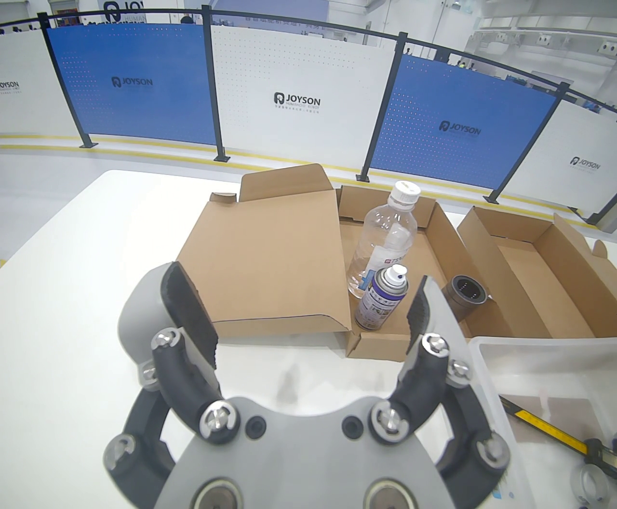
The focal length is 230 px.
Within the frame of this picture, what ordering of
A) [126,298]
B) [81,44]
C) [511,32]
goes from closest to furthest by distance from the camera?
[126,298] < [81,44] < [511,32]

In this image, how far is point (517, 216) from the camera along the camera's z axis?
487 millimetres

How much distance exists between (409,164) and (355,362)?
246.2 centimetres

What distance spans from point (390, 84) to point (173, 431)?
7.909 ft

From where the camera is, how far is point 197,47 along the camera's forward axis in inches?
66.73

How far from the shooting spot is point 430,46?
65.16 inches

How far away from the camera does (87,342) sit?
0.906 feet

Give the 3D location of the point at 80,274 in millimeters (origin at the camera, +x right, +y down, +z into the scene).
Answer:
(-347, 15, 340)

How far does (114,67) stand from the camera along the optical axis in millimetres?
1798

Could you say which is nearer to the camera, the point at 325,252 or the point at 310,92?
the point at 325,252

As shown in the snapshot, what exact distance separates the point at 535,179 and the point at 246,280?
319.4 centimetres

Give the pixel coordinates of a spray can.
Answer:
(381, 300)

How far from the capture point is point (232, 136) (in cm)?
219.3

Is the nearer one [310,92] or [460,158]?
[310,92]

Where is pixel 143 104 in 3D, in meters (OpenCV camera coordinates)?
(-1.475, -1.477, 2.015)

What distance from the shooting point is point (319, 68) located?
176.3cm

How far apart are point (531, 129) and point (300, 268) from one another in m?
2.838

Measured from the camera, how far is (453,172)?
2.280 metres

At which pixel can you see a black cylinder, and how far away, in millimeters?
(464, 292), 324 millimeters

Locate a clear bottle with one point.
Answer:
[385, 241]
